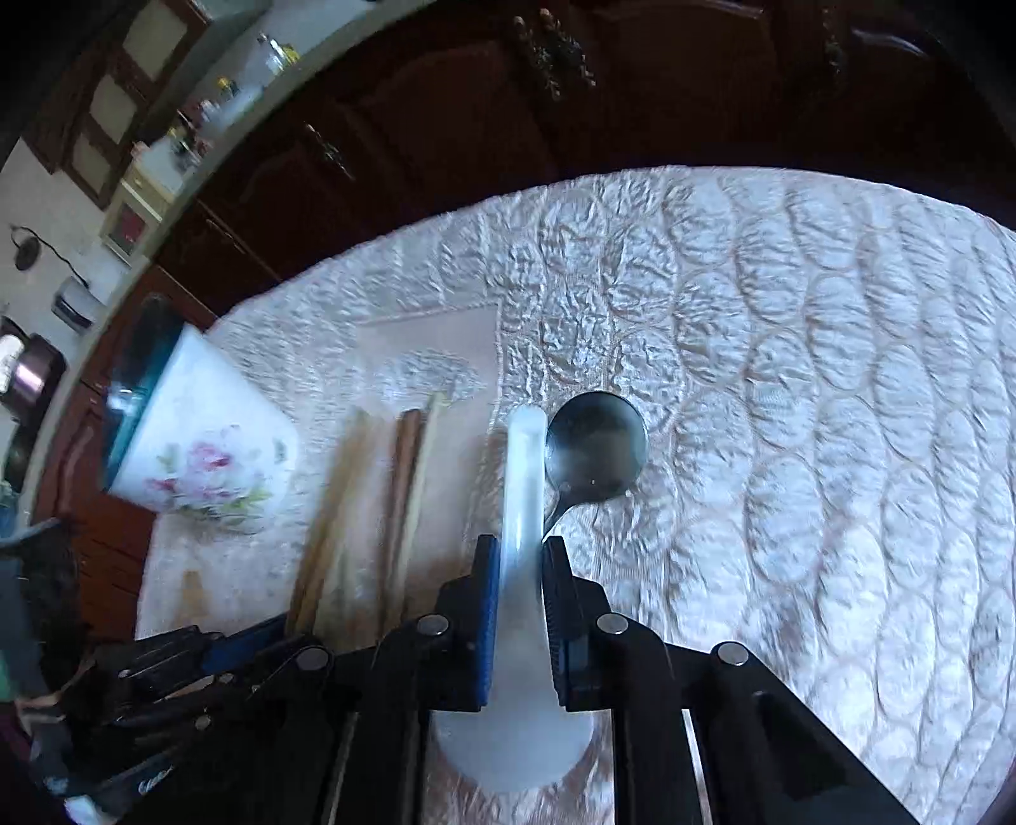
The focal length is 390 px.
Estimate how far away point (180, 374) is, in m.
0.142
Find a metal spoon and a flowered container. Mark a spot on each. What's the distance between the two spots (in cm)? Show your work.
Metal spoon: at (597, 445), depth ~ 13.9 cm
Flowered container: at (204, 432), depth ~ 16.0 cm
Offset in the image plane ~ 19.3 cm
Depth offset = 16.0 - 13.9 = 2.1 cm
Total distance = sqrt(offset in the image plane**2 + depth offset**2) = sqrt(19.3**2 + 2.1**2) = 19.4 cm
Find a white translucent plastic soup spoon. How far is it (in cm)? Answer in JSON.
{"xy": [522, 502], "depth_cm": 14.2}
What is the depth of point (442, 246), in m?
0.180
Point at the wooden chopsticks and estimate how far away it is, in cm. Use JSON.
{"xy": [407, 483], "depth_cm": 17.7}
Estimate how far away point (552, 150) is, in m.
0.485
